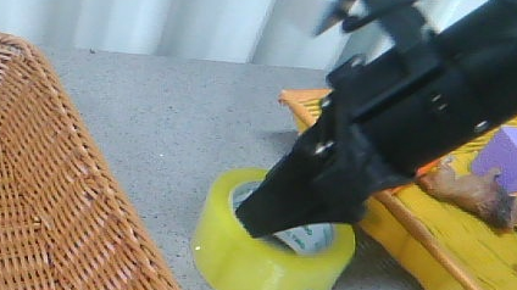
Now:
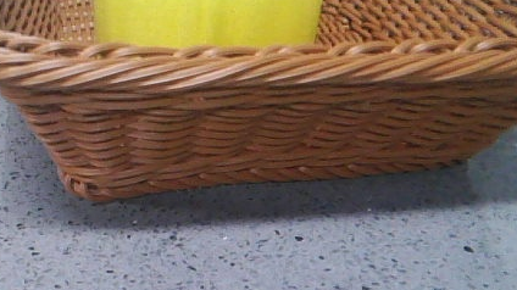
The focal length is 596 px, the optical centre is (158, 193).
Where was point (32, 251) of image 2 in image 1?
out of view
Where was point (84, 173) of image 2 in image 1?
out of view
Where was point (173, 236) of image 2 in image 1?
out of view
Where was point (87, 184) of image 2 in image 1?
out of view
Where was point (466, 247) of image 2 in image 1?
out of view
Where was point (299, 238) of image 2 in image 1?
out of view
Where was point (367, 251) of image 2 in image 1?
out of view
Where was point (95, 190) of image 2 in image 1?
out of view
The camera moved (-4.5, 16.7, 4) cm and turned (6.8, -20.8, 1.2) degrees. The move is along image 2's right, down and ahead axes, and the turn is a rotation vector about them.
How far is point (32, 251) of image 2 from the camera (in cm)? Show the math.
Same point in image 1: out of view, so can't triangulate
Estimated depth ≈ 20.5 cm
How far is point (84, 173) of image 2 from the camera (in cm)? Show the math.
Same point in image 1: out of view, so can't triangulate
Estimated depth ≈ 22.1 cm
